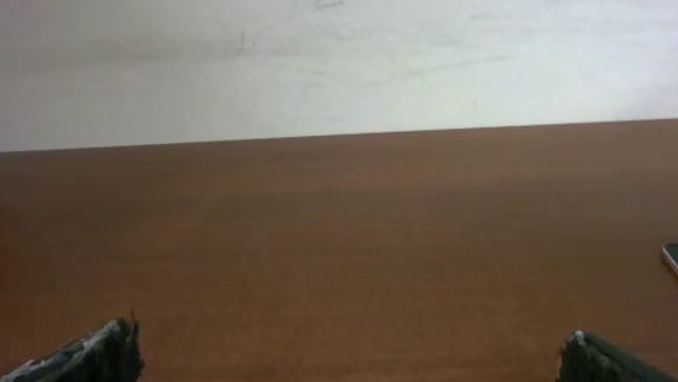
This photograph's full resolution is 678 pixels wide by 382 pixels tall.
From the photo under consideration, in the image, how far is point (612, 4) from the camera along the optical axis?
521mm

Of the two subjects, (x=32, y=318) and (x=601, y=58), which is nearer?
(x=32, y=318)

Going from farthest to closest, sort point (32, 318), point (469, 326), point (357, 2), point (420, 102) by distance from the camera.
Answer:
1. point (420, 102)
2. point (357, 2)
3. point (32, 318)
4. point (469, 326)

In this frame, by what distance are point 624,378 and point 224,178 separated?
0.51m

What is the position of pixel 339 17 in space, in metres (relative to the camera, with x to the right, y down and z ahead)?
(0.001, -0.209, 0.547)

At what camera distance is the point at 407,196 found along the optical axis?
0.47m

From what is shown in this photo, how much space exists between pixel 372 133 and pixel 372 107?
3.8 centimetres

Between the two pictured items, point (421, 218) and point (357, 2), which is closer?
point (421, 218)

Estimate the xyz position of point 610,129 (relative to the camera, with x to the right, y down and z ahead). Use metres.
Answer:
(0.356, -0.081, 0.577)

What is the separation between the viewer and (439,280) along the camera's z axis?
360 mm

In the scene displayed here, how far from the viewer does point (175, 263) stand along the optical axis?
411 millimetres

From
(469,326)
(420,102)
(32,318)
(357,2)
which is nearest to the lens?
(469,326)

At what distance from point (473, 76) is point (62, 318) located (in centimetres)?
50.7

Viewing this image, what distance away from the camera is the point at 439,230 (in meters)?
0.42

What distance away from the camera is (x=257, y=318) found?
1.127ft

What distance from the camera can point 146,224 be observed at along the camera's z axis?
0.47 metres

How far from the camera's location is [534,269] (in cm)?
36.1

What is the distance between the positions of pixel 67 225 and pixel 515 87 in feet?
1.79

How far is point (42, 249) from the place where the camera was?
44.8 cm

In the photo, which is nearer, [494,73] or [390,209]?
[390,209]

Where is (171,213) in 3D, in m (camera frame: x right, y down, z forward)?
(-0.177, 0.024, 0.487)

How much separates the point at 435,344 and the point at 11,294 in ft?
1.16

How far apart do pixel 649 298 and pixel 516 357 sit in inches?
4.78
